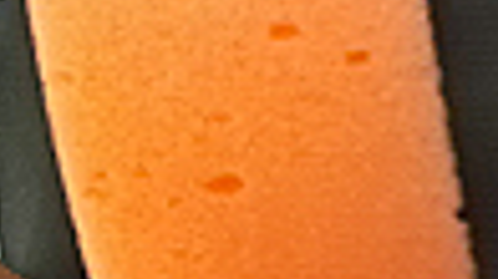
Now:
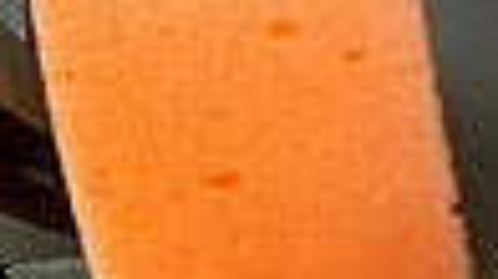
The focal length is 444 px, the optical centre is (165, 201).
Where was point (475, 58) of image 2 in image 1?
out of view
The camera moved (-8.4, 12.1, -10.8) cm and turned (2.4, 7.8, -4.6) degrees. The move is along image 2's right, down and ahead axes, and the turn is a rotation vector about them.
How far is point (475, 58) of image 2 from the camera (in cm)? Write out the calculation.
In image 1: out of view, so can't triangulate
Estimated depth ≈ 26.9 cm
